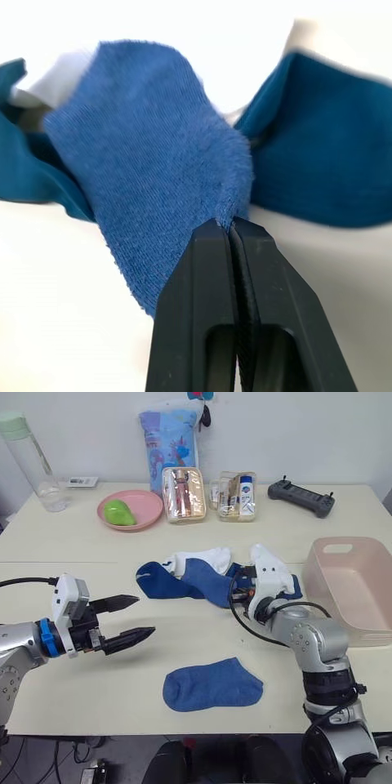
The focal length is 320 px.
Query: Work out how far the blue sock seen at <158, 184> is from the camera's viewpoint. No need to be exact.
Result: 14 centimetres
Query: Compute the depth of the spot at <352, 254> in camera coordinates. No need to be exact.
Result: 12 centimetres
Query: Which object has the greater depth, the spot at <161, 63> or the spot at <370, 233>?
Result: the spot at <161, 63>
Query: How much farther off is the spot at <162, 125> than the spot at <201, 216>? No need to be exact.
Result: 3 centimetres
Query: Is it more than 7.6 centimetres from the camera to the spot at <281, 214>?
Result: yes
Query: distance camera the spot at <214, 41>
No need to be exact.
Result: 19 centimetres
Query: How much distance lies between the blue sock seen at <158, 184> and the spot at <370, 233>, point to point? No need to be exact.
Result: 9 centimetres
